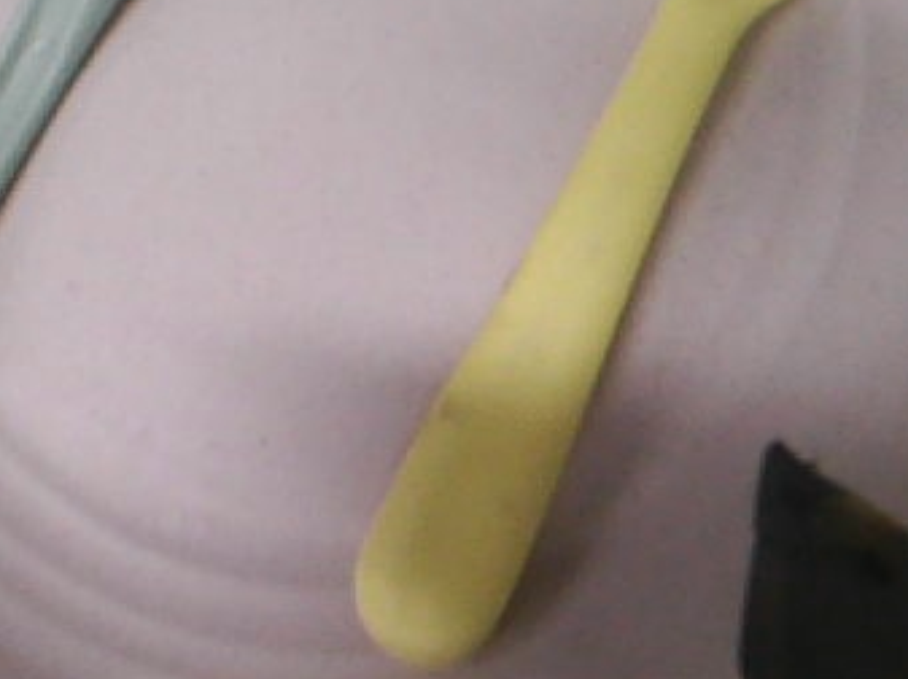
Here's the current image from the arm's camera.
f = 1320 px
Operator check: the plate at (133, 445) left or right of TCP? It's left for the plate at (133, 445).
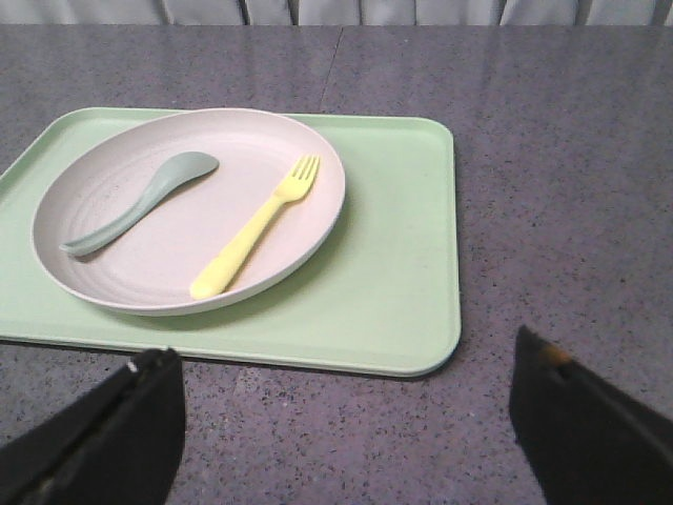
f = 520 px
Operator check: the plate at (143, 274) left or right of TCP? It's left for the plate at (143, 274).
